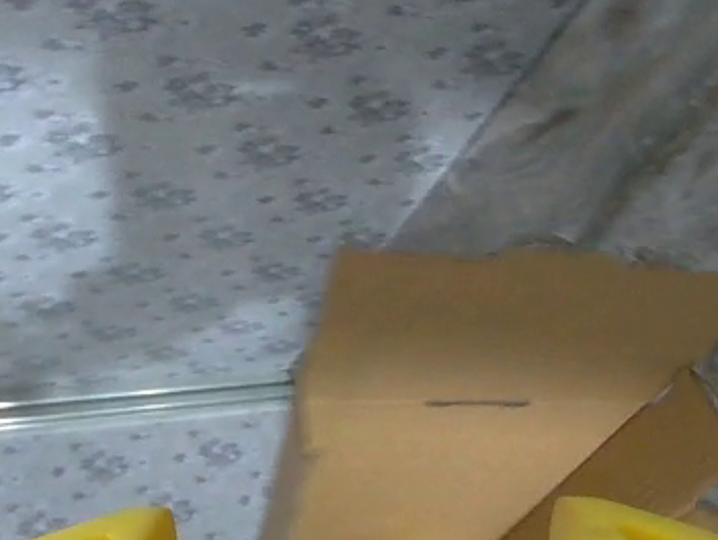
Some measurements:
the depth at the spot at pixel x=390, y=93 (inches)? 22.0 inches
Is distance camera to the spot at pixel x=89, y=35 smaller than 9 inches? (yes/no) No
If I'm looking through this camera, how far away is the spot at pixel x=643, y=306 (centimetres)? 25.2 centimetres
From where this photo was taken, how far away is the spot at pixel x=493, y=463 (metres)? 0.351 metres
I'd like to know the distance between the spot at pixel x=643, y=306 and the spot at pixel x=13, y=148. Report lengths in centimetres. 41.5 centimetres
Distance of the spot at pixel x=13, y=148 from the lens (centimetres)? 51.1 centimetres
